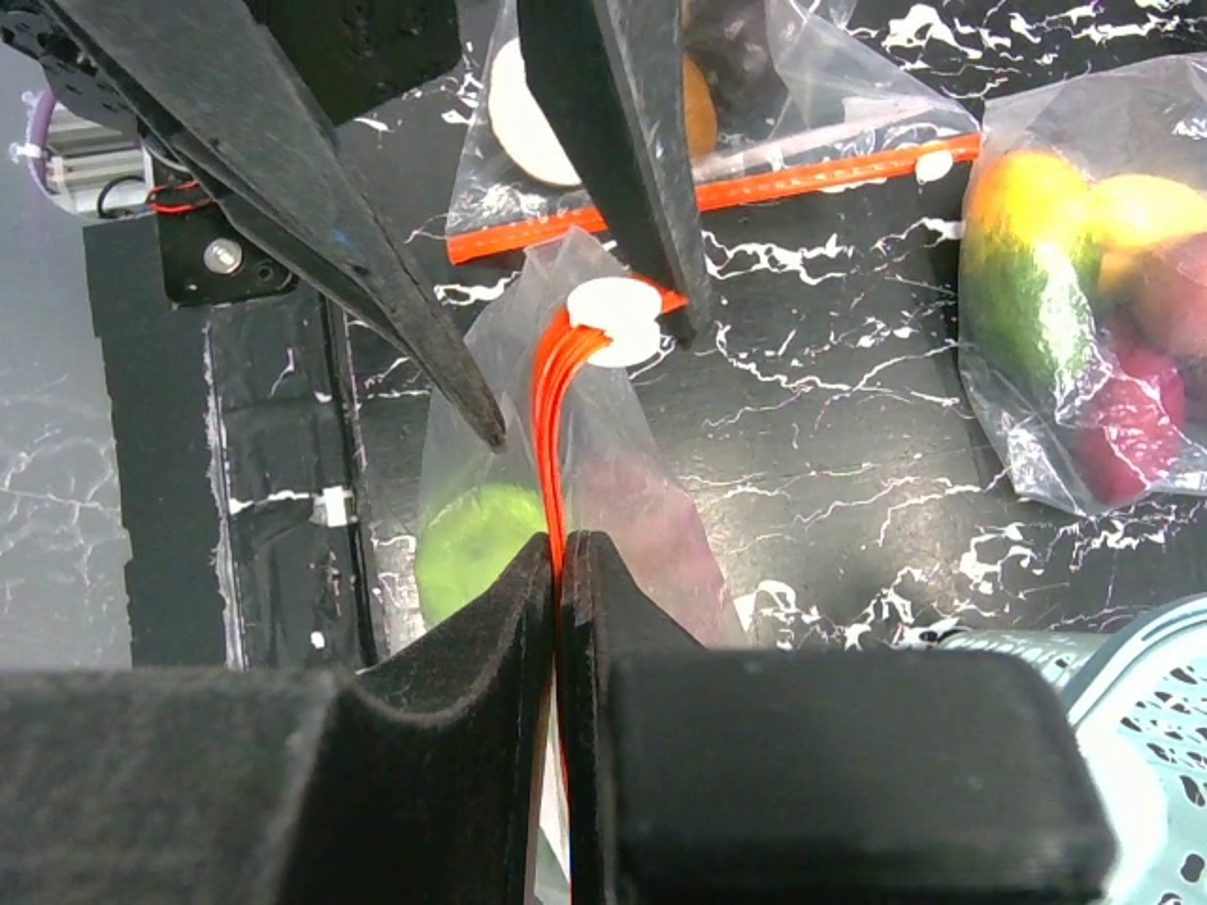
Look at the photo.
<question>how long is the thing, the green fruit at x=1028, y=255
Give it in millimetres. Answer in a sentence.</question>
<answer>The longest side of the green fruit at x=1028, y=255 is approximately 115 mm.</answer>
